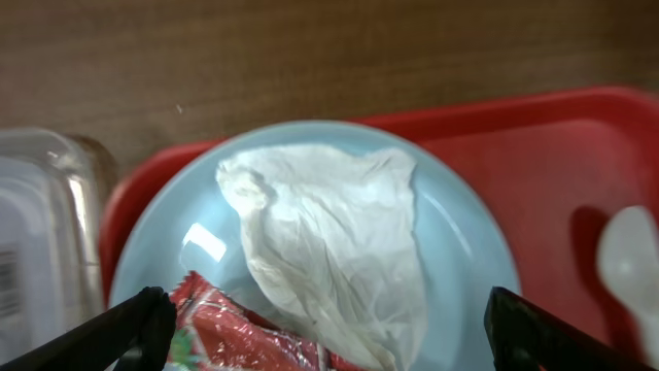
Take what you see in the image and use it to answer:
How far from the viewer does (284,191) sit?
0.583 feet

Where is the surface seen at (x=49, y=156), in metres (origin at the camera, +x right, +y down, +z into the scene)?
(-0.152, -0.017, 0.179)

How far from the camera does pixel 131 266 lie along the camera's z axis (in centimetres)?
16.8

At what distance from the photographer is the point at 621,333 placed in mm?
181

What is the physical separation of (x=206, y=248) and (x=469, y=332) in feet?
0.491

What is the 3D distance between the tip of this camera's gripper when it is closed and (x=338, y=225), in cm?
8.5

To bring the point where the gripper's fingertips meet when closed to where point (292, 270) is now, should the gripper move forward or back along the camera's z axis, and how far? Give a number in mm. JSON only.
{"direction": "forward", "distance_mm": 79}

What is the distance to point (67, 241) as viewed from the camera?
17.3 centimetres

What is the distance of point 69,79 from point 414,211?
20.9cm

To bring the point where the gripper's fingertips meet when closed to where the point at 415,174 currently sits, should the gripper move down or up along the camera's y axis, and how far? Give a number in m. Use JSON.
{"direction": "up", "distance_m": 0.040}

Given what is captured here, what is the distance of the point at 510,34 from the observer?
19.9 cm

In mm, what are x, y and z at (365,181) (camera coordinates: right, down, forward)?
(18, -3, 178)

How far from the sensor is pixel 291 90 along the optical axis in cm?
19.2

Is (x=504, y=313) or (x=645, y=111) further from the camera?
(x=645, y=111)

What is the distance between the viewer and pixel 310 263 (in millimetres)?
177

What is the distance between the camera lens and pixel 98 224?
0.174 metres

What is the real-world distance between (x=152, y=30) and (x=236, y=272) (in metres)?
0.147

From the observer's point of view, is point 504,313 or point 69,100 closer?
point 504,313

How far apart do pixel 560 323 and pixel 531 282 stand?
0.136 meters

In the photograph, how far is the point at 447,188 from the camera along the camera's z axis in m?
0.180

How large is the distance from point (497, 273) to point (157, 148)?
19.9 cm

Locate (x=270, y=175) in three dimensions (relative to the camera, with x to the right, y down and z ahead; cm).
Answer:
(-3.2, -0.6, 17.5)

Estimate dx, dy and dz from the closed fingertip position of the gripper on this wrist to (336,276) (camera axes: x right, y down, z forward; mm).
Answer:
(4, 14, 82)

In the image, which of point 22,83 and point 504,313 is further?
point 22,83
